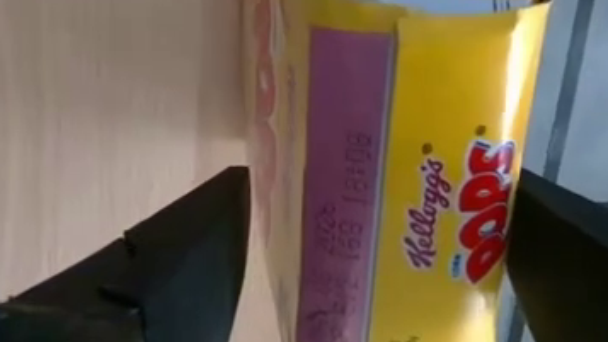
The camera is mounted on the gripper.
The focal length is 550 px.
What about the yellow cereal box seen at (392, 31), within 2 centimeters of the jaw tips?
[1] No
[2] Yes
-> [1] No
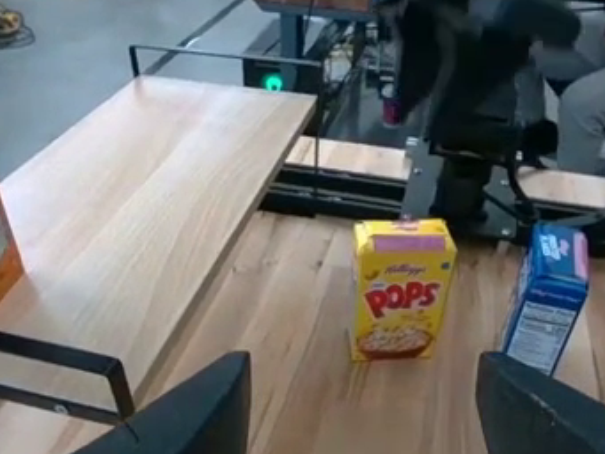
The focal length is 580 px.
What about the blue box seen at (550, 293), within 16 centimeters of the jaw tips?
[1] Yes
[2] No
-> [2] No
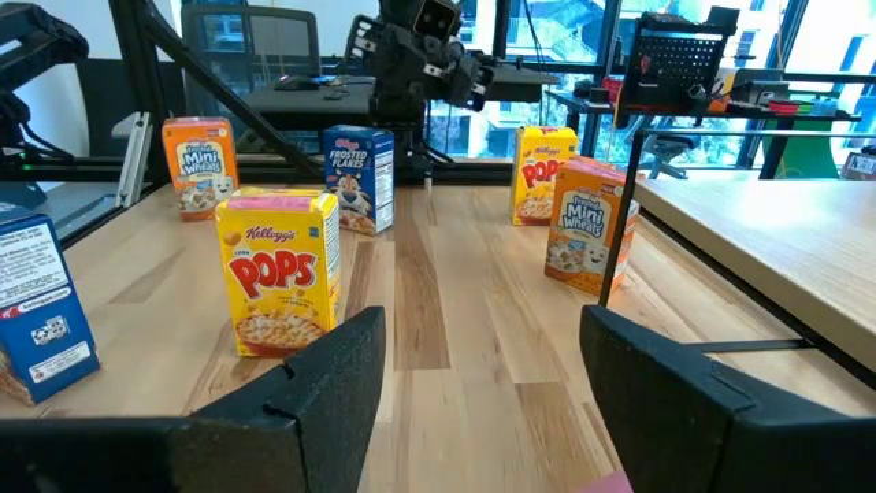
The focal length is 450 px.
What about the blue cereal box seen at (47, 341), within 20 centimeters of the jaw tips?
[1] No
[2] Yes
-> [1] No
